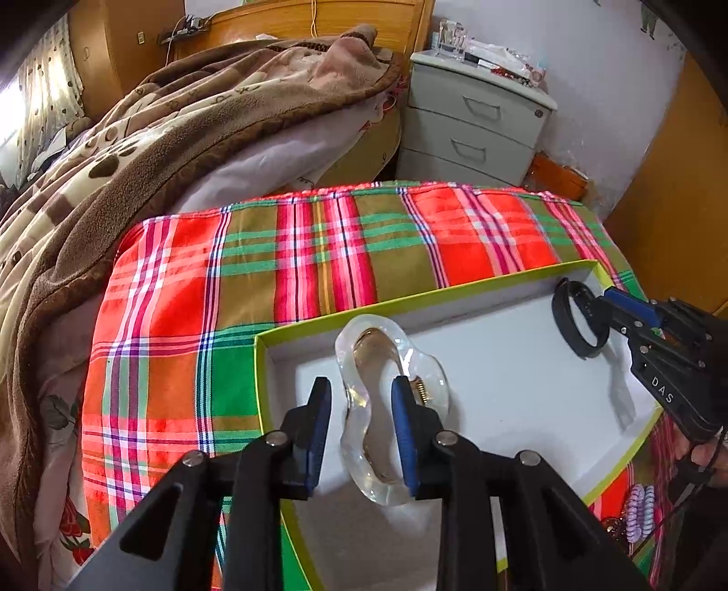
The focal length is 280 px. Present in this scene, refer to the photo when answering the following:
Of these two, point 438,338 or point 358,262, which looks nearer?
point 438,338

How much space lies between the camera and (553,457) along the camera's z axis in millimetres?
132

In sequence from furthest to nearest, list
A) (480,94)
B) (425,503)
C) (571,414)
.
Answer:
(480,94), (571,414), (425,503)

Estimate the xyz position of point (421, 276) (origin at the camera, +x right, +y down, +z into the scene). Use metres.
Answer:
(0.042, -0.025, 0.186)

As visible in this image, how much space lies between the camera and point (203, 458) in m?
0.065

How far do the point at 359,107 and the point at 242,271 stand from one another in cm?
47.5

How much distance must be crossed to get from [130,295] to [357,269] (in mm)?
187

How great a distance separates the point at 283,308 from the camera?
176 millimetres

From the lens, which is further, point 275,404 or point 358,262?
point 358,262

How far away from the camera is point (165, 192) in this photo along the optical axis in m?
0.262

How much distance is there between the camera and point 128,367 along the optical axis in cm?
14.2

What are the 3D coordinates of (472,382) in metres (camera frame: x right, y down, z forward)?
(0.068, 0.042, 0.157)

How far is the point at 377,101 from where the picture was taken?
1.802 feet

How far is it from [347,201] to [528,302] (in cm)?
16.9

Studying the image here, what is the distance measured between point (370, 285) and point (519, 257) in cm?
13.7

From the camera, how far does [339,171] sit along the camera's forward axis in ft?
1.723

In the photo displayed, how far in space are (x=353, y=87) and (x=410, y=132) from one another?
294 millimetres

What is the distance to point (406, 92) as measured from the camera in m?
0.598

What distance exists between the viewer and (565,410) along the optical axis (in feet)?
0.484

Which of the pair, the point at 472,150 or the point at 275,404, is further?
the point at 472,150

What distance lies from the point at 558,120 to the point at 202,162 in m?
1.101

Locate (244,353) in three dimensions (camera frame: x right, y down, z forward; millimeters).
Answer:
(-71, 25, 160)

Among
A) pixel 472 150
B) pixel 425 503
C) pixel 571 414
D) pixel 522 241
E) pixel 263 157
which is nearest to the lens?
pixel 425 503
